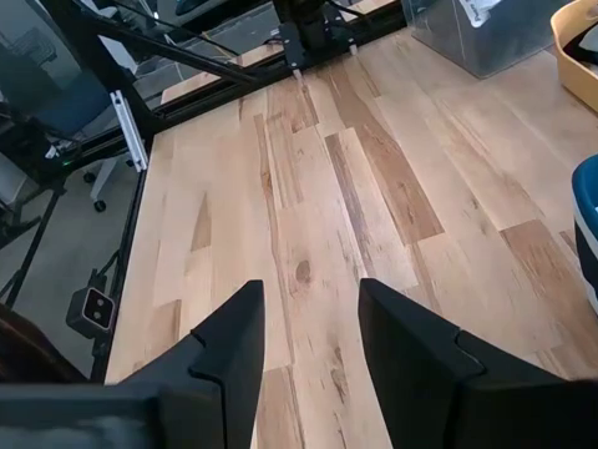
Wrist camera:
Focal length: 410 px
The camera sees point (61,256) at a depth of 85 inches.
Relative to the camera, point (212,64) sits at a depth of 28 inches.
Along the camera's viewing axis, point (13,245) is 96 inches out.
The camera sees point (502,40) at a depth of 21 inches.
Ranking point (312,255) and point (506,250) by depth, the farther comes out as point (312,255).
